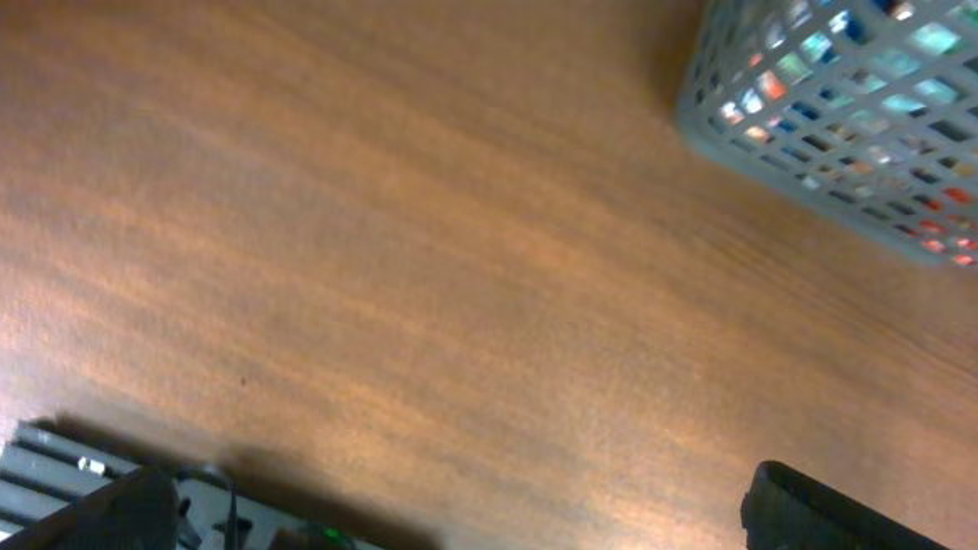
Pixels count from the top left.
Prompt: left or right to line up w/ the basket located at <846, 101>? Reply in plain English.
Response: right

Prompt: how much further does the gripper need to advance to be level with the basket located at <846, 101>
Roughly is fine. Reply in plain English.
Response: Estimated 32 cm.

Prompt: Going by the picture from the wrist, should the gripper shift up or shift down to point at the basket located at <846, 101>? Reply in plain English.
Response: Up, in the image.

